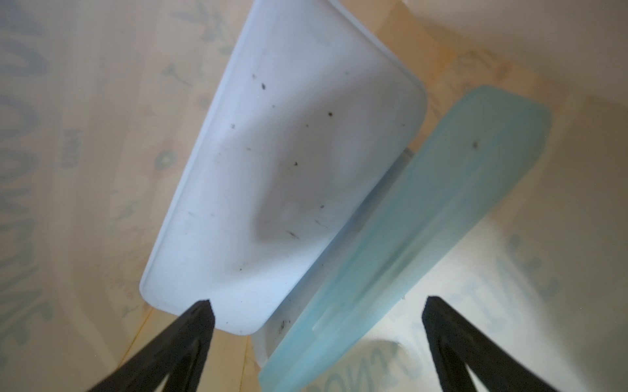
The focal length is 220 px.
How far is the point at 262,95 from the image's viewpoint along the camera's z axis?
105 mm

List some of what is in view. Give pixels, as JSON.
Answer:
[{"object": "bag", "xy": [41, 170]}, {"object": "pencil case", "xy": [425, 237]}]

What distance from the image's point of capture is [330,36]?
99 mm

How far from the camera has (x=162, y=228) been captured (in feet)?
0.434

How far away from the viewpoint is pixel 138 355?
0.221 ft

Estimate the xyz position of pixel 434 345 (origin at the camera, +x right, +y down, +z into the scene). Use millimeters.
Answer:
(48, 58, 89)

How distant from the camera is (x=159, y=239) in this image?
0.135 metres

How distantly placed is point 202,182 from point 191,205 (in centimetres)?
1.6

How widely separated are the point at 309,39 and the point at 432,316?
0.123 meters

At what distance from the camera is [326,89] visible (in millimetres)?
110

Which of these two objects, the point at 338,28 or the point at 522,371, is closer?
the point at 522,371

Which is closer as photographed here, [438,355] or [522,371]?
[522,371]

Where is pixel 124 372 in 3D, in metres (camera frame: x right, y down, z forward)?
(-0.054, 0.047, 0.061)

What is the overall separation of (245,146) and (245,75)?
0.103 ft

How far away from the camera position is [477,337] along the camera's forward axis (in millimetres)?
71

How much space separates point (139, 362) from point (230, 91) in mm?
99

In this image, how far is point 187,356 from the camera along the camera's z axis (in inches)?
3.12
